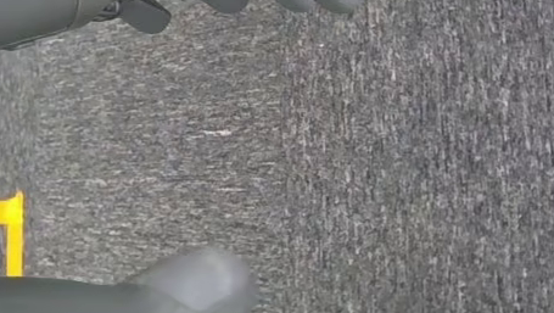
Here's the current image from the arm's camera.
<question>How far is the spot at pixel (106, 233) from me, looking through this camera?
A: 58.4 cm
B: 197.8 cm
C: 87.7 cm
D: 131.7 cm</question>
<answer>A</answer>
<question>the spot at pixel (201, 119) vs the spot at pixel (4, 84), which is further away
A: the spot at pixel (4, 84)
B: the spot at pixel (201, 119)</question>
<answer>A</answer>
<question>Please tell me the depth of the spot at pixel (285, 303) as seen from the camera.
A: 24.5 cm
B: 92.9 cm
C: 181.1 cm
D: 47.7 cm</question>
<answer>D</answer>
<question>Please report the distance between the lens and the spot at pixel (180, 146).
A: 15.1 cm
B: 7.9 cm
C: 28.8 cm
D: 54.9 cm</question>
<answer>D</answer>
